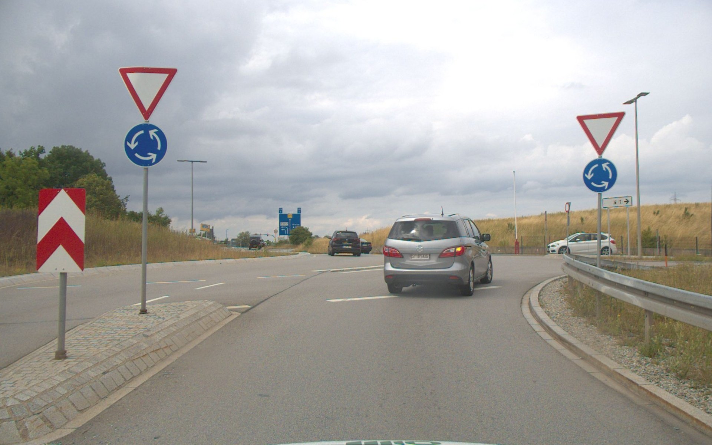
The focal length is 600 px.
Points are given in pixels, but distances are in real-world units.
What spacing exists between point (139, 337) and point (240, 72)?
3826 mm

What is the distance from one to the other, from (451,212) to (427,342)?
5107mm

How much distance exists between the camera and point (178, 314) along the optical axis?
808cm

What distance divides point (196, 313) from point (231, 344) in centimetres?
138

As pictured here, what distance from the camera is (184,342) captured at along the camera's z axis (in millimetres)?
7268

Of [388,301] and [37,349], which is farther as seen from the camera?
[388,301]

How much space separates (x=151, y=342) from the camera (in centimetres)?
655

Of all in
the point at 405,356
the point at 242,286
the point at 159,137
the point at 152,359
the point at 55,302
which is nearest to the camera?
the point at 152,359

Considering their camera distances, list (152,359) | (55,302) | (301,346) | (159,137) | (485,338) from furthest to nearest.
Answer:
(55,302)
(159,137)
(485,338)
(301,346)
(152,359)

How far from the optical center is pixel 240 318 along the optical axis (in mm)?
9056

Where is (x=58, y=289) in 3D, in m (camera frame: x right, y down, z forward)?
(-7.23, 1.60, 14.27)

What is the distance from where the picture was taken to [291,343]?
24.2 feet

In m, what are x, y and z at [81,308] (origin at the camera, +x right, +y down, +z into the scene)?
(-4.95, 1.50, 10.58)

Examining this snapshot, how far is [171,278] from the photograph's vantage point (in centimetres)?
1703

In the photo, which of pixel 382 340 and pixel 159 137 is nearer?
pixel 382 340

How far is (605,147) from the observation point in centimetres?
1034

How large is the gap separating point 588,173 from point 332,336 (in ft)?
19.0

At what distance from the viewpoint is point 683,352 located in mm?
6242

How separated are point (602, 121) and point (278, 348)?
7081mm

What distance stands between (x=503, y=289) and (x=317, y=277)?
5.58m

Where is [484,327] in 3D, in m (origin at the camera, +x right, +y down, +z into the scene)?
(1.73, 1.46, 8.45)

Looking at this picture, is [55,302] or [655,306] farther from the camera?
[55,302]

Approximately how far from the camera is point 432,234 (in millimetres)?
11247
